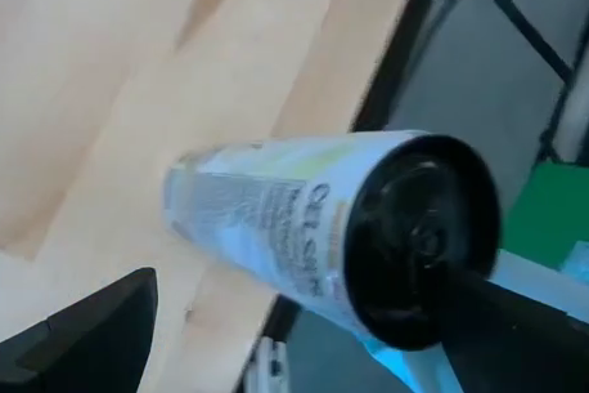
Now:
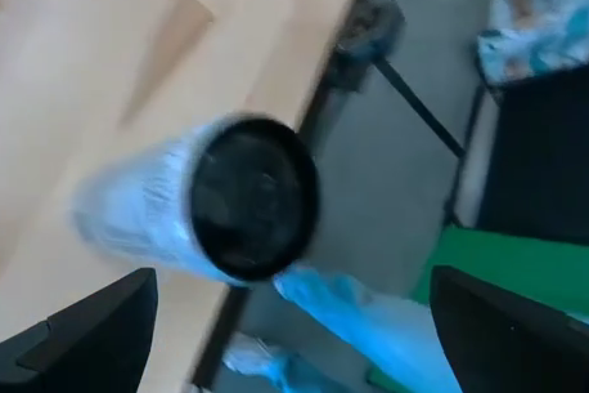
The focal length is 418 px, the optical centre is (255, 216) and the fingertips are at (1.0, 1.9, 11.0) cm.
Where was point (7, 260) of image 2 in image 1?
[57, 207]
